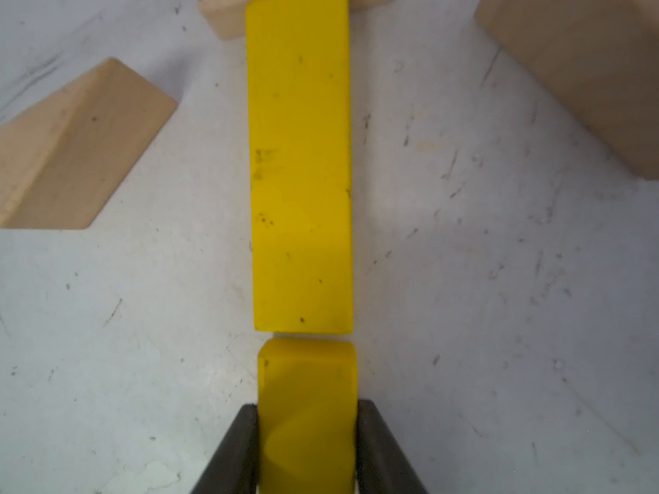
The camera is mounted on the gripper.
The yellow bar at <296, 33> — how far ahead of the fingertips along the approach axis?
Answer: 3.5 centimeters.
